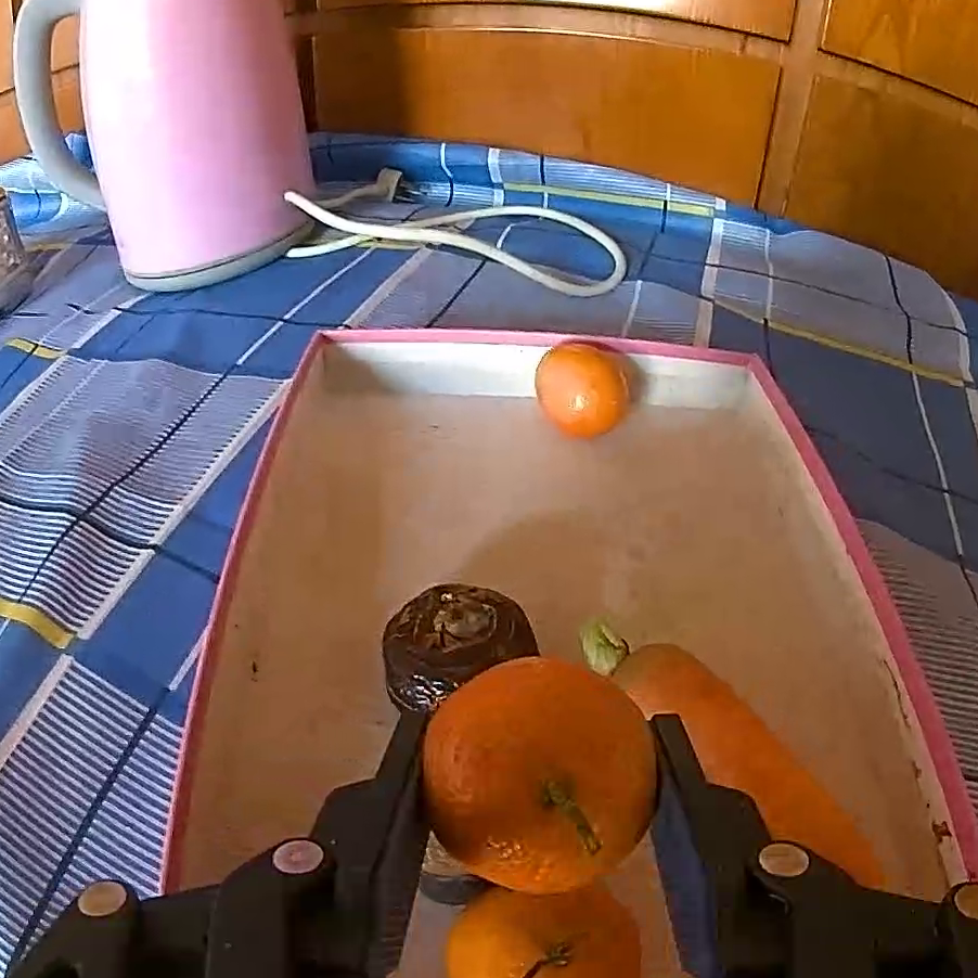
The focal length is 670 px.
If the pink kettle and the carrot were swept leftward together in the camera's view, which of the pink kettle or the carrot would be at the back, liable to be bumped from behind? the carrot
A gripper starting at the camera moves straight at a fixed speed. Which of the dark round fruit at (457,643) or the pink kettle takes more time to reach? the pink kettle
Does a push to the left in the image carry the carrot away from or toward the small orange at (582,388)? toward
Would pushing the pink kettle to the right, as seen from the camera, move it toward the dark round fruit at (457,643)? yes
If the image is revealed gradually from the bottom up, which of the dark round fruit at (457,643) or the pink kettle appears last? the pink kettle
Where should a robot be, right or left of the pink-rimmed tray at (240,558), to push it away from the side edge of the picture it's nearest? left
